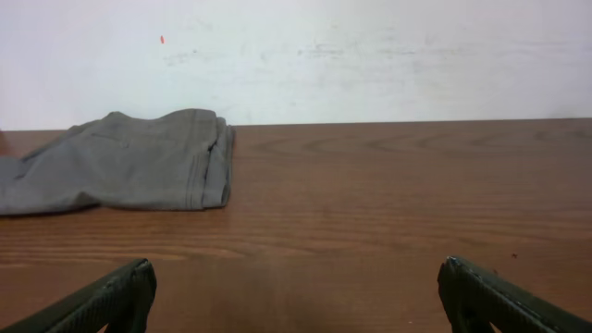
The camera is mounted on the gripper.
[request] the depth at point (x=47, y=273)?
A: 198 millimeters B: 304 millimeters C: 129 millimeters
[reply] B: 304 millimeters
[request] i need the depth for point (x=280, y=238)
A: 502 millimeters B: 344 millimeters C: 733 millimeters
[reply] B: 344 millimeters
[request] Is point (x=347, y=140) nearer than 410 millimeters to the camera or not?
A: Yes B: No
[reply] B: No
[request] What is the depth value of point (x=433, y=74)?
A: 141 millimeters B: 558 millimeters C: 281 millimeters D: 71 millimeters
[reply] B: 558 millimeters
